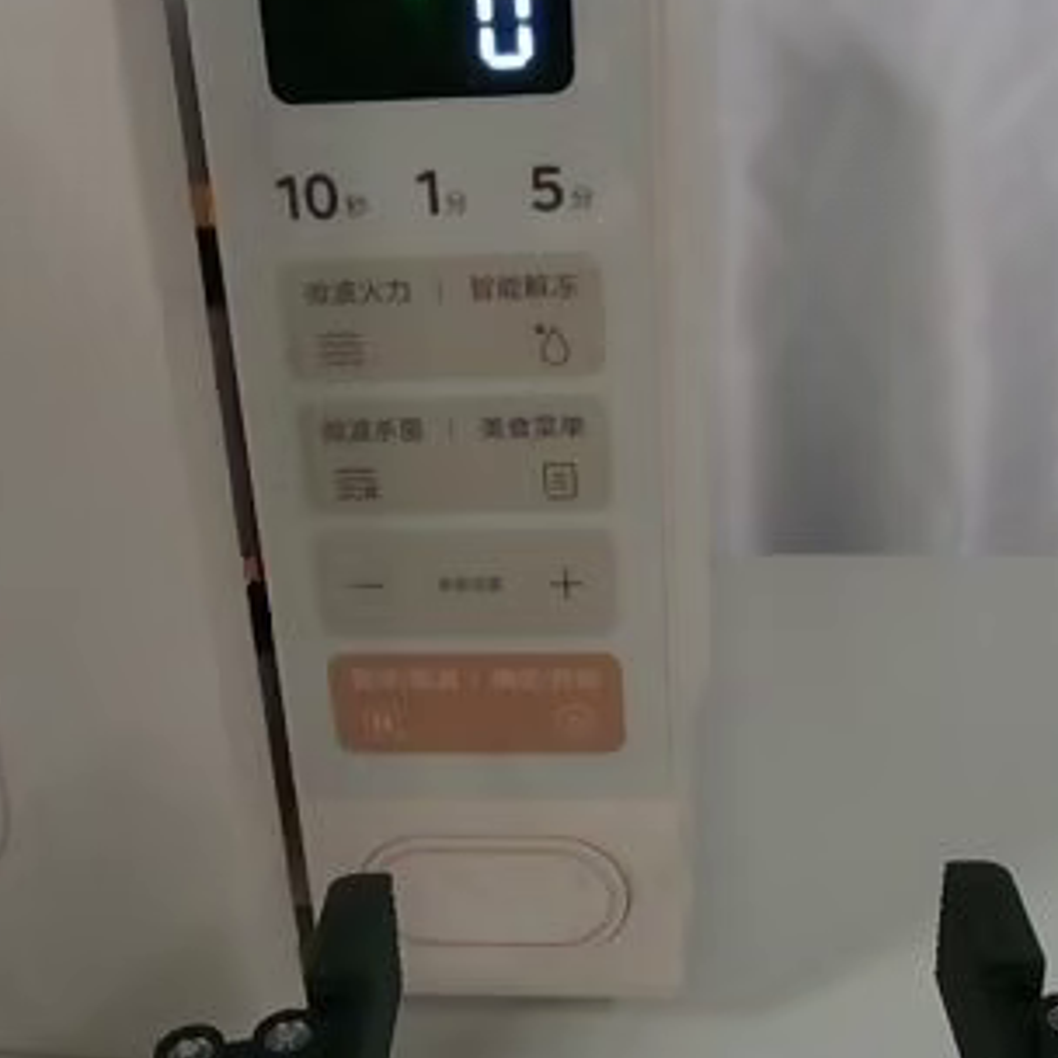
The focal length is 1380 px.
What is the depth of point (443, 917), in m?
0.29
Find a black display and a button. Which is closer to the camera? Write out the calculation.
Black display: pixel (471, 19), depth: about 22.9 cm
Button: pixel (541, 896), depth: about 29.1 cm
Compare the depths: 22.9 < 29.1
Answer: black display
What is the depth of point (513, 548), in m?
0.26
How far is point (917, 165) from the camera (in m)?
0.57
